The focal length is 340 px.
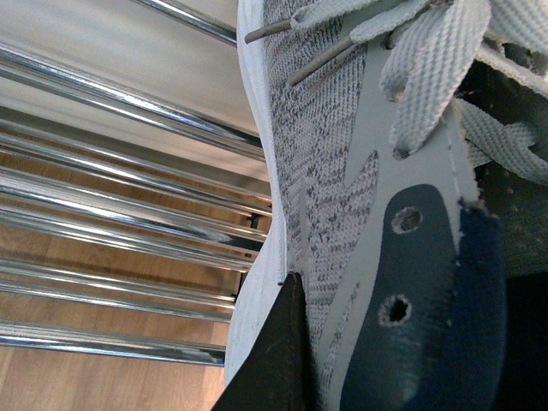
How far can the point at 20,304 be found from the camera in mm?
538

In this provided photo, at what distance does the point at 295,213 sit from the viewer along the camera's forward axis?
0.305 ft

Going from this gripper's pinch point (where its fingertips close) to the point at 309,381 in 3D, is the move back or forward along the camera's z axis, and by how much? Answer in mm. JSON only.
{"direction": "back", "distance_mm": 32}

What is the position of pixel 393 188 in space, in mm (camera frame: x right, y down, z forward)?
(23, -4, 64)

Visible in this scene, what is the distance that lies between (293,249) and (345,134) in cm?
3.4

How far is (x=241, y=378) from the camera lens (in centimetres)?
6.0

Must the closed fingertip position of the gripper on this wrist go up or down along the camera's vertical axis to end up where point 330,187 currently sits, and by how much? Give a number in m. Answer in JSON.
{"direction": "up", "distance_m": 0.027}

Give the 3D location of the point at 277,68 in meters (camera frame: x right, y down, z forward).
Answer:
(0.001, -0.045, 0.109)

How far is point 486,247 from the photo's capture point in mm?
50

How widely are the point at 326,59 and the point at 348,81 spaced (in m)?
0.010

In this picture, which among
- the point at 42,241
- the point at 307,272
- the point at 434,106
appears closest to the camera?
the point at 434,106

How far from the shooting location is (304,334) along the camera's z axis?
0.236ft

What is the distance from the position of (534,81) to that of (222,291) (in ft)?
2.142

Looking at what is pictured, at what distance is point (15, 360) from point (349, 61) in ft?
2.221

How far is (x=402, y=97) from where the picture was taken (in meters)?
0.064

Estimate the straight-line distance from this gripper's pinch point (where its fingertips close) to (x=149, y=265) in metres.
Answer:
0.581

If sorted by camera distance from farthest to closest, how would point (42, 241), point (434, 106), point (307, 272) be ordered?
point (42, 241)
point (307, 272)
point (434, 106)

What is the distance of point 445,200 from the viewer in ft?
0.183

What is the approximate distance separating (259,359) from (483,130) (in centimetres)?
7.2

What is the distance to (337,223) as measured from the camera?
0.244 feet

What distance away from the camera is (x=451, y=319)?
0.160 feet

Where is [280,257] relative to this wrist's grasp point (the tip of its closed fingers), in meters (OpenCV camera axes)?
(-0.007, -0.006, 0.006)

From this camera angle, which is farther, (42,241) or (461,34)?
(42,241)

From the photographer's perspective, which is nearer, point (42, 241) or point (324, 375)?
point (324, 375)

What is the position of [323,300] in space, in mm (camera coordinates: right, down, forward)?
(11, 19, 73)
